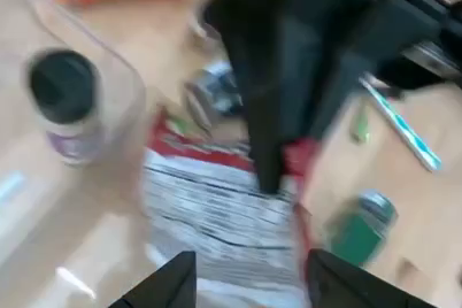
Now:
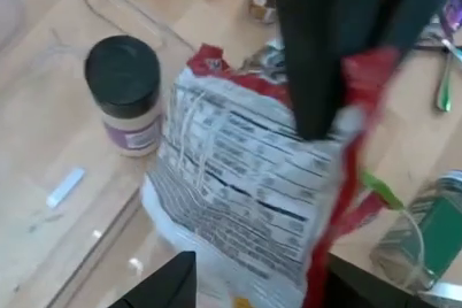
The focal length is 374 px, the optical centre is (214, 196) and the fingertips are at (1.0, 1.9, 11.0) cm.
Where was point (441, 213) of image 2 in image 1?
[355, 228]
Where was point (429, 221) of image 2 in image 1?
[345, 236]
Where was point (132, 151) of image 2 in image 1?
[72, 158]
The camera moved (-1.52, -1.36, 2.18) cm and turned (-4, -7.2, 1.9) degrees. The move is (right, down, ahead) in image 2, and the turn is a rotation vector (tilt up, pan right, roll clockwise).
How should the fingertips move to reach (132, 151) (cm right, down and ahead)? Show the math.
Match in image 1: (72, 158)
Lens distortion: small, but the shift is too small to rely on once the turn is undone
Estimated depth: about 29.5 cm
Right of the camera = (x - centre x) * depth / focal length = (132 - 214) * 29.5 / 374 = -6.5 cm
Down from the camera = (y - centre y) * depth / focal length = (151 - 196) * 29.5 / 374 = -3.5 cm
Offset = (right, down, depth) - fingertips = (-6.5, -3.5, 29.5) - (1.0, 1.9, 11.0) = (-7.5, -5.4, 18.5) cm
If I closed now, would that point be between the fingertips? no
